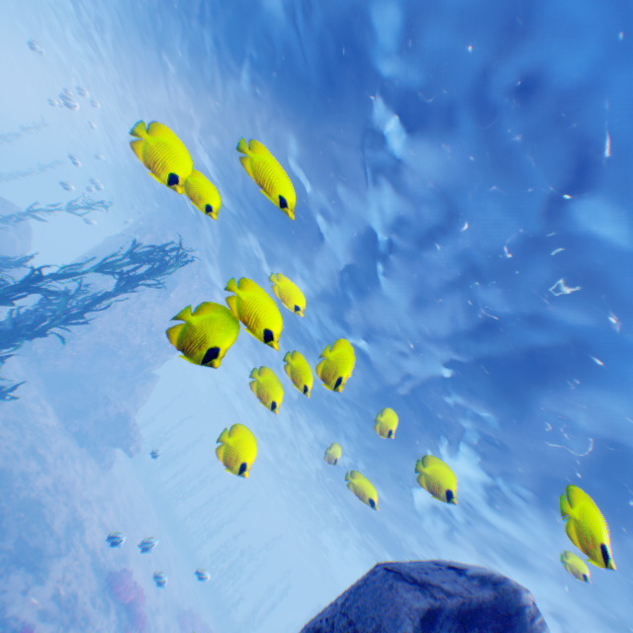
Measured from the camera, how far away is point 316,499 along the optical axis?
109 ft

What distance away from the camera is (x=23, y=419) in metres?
14.1

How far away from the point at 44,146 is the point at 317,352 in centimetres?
9890

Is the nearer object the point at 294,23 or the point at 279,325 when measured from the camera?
the point at 279,325

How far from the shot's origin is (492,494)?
12.3 meters

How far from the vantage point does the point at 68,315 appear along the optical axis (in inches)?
340

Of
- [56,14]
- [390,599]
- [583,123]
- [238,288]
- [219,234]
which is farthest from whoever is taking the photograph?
[56,14]

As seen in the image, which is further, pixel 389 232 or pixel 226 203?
pixel 226 203

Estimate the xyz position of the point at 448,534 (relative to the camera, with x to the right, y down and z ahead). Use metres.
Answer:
(6.73, 11.12, 16.14)

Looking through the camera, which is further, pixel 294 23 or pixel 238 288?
pixel 294 23

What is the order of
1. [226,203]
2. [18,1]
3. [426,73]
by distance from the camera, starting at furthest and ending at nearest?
[18,1] > [226,203] > [426,73]

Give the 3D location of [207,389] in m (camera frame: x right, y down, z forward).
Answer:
(-19.49, 12.96, 56.44)

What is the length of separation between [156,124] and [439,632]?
17.2 ft

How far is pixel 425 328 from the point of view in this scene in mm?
10953

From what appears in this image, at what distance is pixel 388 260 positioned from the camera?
10.8 m

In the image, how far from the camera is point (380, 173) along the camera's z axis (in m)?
9.49

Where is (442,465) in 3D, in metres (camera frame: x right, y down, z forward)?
(1.73, 2.05, 4.35)

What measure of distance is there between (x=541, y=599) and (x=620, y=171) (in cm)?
1635

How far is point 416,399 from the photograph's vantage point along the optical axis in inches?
515

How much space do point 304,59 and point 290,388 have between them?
1950 centimetres

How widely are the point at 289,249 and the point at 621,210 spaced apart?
38.4 feet

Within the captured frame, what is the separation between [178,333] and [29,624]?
1094 cm

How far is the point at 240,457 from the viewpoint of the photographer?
162 inches
